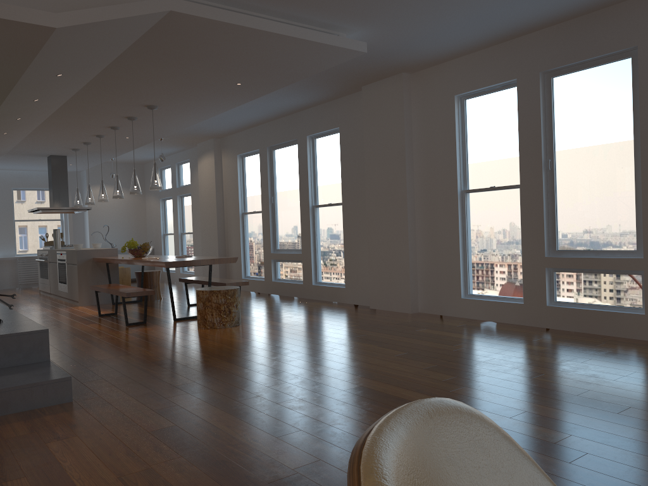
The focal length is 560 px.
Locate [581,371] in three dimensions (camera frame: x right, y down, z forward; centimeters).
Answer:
(165, 83, 360)

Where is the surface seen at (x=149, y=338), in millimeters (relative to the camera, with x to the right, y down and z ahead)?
(-1682, 919, 5413)

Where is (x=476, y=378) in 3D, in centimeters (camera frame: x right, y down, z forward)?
(97, 85, 355)

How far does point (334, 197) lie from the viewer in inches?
305

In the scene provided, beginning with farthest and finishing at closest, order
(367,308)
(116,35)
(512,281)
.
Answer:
1. (367,308)
2. (512,281)
3. (116,35)

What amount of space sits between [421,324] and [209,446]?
3.35 meters

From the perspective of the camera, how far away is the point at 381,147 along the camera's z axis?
6598 mm

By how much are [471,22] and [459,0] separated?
0.51 metres

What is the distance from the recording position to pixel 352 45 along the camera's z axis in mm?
4849

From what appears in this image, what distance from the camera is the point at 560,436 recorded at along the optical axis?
8.28 ft

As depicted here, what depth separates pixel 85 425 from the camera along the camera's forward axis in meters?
2.93

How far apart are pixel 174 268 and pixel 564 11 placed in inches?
377

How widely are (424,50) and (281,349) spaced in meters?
3.21

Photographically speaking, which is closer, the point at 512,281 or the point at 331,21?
the point at 331,21

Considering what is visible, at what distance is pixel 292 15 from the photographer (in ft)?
14.8

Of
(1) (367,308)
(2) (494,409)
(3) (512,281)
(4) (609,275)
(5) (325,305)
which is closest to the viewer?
(2) (494,409)

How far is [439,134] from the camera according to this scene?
6.05 m

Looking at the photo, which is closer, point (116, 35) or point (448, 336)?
point (116, 35)

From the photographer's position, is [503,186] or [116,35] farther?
[503,186]

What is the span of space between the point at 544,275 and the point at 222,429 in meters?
3.50

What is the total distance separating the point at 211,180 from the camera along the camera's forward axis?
33.4 feet

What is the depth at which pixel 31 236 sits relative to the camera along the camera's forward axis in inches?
486

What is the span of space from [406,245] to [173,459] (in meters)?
4.31
